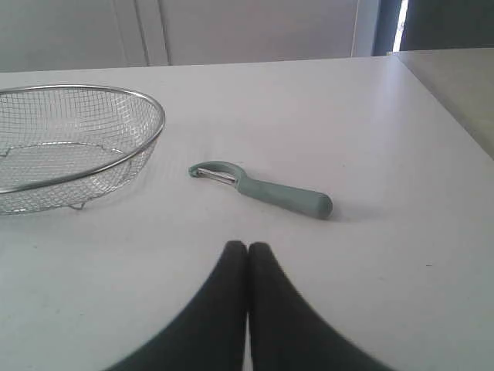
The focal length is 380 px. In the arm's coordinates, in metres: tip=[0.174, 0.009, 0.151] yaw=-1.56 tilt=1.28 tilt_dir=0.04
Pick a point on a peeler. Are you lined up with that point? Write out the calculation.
Peeler: at (266, 191)
Where the gripper would land if lowered vertically: below the image
Offset right in the image ≈ 0.012 m
Offset up in the image ≈ 0.211 m
Image right, in the arm's axes = (cos(yaw), sin(yaw)) = (cos(-1.56), sin(-1.56)) = (0.011, -1.000)
Image up, in the arm's axes = (-sin(yaw), cos(yaw)) = (1.000, 0.011)
Move = offset right * image right + offset up * image up = 0.012 * (0.011, -1.000) + 0.211 * (1.000, 0.011) = (0.211, -0.010) m
Target = tip + move = (0.174, 0.009) + (0.211, -0.010) = (0.385, -0.001) m
Distance to move = sqrt(0.211^2 + (-0.010)^2) = 0.211 m
Lined up (within 0.02 m)? 0.211 >= 0.02, so no
